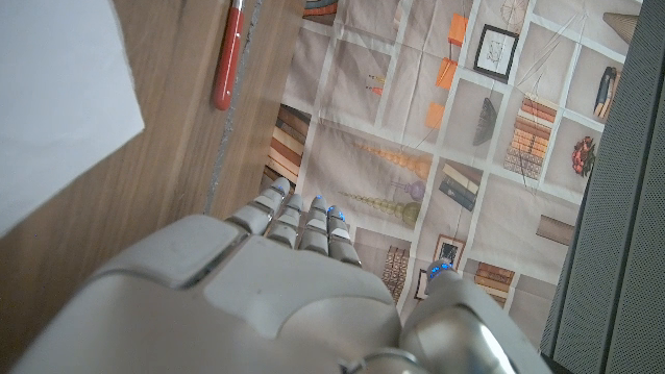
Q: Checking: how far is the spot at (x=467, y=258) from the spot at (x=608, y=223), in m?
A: 1.123 m
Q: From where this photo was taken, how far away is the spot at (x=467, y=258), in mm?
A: 592 mm
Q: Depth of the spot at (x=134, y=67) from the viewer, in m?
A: 0.139 m
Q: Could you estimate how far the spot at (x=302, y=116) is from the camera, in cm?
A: 55.3 cm
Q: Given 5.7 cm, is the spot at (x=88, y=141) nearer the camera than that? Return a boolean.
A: false
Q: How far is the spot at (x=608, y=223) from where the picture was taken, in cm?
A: 111.2 cm
